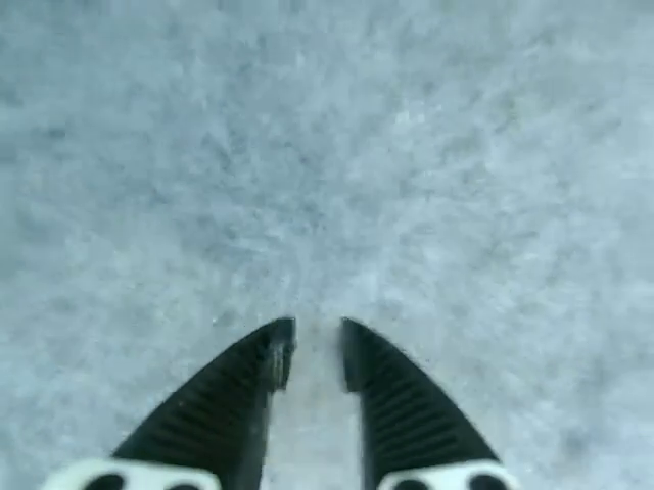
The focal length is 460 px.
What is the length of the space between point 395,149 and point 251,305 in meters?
0.066

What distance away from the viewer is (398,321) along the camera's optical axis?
140mm

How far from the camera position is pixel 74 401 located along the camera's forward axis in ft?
0.572

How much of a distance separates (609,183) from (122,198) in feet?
0.411

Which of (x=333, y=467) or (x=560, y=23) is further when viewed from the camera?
(x=333, y=467)

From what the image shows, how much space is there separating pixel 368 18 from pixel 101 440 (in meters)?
0.185

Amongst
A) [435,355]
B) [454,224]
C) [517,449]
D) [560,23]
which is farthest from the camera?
[517,449]

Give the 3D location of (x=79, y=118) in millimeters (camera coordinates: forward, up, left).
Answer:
(115, 31, 65)

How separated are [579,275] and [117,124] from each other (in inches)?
5.00

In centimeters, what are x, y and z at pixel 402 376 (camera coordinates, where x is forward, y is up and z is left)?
(10.5, -3.0, -1.4)

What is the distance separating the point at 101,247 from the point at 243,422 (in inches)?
3.03

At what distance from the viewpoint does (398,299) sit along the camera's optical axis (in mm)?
136

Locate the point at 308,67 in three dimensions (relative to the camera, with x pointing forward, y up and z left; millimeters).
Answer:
(104, 40, 7)

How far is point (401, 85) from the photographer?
0.104m

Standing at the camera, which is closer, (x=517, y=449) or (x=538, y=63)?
(x=538, y=63)

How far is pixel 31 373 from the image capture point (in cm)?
16.8

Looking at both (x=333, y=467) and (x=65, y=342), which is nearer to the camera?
(x=65, y=342)

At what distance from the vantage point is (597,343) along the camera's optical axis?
13.8 centimetres

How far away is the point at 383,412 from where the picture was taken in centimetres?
9.4

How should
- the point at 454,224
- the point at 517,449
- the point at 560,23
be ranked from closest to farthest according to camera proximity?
1. the point at 560,23
2. the point at 454,224
3. the point at 517,449

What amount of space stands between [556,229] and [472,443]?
0.062m

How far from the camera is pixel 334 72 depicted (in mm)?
104

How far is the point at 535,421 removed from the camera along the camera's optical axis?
15.8 centimetres
